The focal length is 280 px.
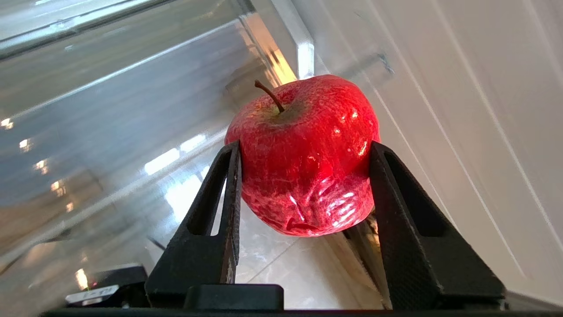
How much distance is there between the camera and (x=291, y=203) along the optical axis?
0.376 feet

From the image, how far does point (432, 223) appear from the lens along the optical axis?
83 millimetres

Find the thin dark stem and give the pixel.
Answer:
(269,94)

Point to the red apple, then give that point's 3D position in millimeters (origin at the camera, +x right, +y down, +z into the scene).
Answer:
[308,154], at (10, -2, 108)

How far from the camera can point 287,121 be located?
0.117 m

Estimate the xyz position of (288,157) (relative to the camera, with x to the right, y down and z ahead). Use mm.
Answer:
(2, -1, 110)

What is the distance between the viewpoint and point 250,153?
0.119 metres

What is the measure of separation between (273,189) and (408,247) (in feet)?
0.180

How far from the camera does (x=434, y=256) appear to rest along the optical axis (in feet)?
0.232

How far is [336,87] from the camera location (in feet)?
0.408

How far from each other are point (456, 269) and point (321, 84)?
0.292ft

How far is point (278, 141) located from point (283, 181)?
16 millimetres

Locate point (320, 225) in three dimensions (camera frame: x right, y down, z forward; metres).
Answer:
(0.016, 0.028, 0.120)

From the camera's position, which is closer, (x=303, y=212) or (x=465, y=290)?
(x=465, y=290)

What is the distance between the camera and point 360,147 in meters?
0.114

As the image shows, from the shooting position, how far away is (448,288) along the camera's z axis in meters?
0.063

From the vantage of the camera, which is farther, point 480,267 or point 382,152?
point 382,152

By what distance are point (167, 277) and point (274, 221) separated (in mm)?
63
